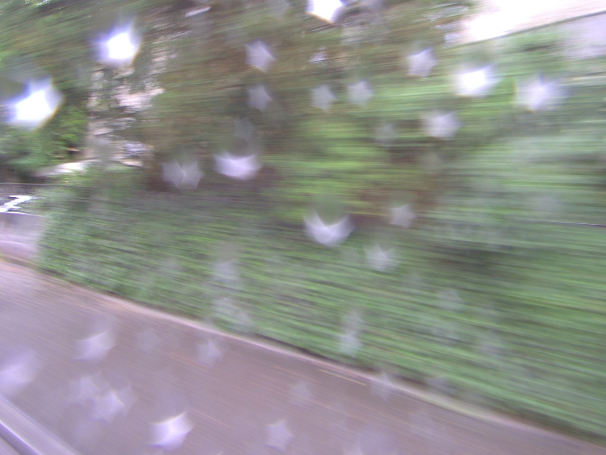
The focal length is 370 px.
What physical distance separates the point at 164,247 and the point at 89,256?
5.73 ft

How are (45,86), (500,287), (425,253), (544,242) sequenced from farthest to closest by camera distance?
(45,86) → (425,253) → (500,287) → (544,242)

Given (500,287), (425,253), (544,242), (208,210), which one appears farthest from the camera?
(208,210)

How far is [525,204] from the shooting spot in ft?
10.00

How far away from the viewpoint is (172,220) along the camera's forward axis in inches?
224

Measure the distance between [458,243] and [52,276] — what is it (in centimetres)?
718

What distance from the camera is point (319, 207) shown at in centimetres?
428

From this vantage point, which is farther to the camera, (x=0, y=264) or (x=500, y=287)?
(x=0, y=264)

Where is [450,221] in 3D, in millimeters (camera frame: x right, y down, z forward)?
(1493, -56, 3852)

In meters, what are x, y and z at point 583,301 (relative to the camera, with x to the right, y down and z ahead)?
(2.36, 0.60, 3.23)

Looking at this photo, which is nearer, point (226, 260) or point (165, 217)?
point (226, 260)

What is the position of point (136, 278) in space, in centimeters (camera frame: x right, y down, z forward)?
(-263, 78, 579)

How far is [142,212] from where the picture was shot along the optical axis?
602 centimetres

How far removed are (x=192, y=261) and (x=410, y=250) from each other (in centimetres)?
297

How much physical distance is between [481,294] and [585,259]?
2.96 feet

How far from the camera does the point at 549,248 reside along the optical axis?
3.16m

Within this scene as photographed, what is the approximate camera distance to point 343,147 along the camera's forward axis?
14.2 feet

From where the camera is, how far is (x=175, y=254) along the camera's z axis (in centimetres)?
527

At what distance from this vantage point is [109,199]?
5396 mm

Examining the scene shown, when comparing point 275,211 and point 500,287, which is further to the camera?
point 275,211

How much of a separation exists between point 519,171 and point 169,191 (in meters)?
5.69

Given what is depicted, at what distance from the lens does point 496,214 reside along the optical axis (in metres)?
2.90

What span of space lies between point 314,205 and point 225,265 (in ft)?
4.88
